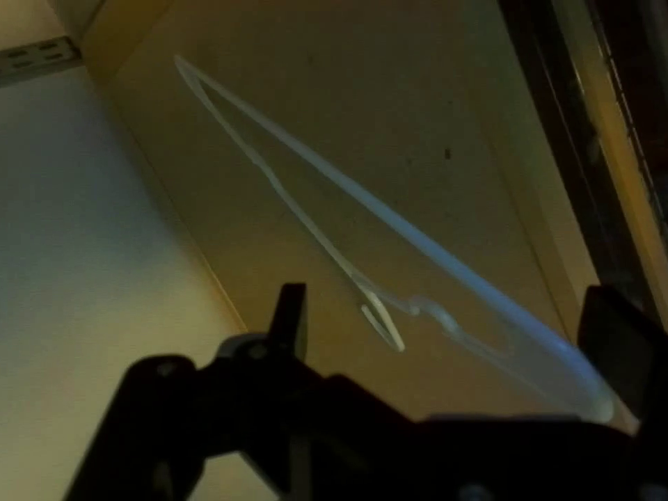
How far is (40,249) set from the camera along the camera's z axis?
1.714 ft

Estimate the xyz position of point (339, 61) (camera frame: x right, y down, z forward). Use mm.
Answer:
(3, -123, 332)

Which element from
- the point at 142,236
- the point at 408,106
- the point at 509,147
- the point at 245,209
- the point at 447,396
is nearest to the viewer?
the point at 509,147

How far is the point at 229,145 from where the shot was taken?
0.46 metres

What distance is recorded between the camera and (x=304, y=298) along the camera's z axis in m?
0.15

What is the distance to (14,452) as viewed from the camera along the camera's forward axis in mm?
493

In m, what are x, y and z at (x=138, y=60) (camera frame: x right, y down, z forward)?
(-0.185, -0.180, 0.490)

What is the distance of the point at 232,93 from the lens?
422mm

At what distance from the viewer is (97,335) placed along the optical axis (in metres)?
0.55

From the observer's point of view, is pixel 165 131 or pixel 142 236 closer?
pixel 165 131

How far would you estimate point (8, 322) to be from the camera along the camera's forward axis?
49.9 cm

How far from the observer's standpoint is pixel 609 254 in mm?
475

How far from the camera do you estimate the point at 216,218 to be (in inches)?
21.40

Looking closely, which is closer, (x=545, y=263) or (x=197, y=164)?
(x=545, y=263)

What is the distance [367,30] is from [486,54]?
3.06 inches

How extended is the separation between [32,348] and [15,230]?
4.62 inches

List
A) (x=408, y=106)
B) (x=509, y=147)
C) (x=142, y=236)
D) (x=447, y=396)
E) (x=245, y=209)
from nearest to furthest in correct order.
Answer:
1. (x=509, y=147)
2. (x=408, y=106)
3. (x=447, y=396)
4. (x=245, y=209)
5. (x=142, y=236)

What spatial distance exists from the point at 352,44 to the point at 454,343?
0.23 meters

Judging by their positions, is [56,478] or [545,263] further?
[56,478]

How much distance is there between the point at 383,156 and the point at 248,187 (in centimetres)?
17.0

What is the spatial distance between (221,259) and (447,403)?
11.53 inches

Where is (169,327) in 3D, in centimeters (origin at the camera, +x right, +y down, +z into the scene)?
(-19.2, 9.0, 60.1)

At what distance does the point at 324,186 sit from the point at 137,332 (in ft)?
1.02
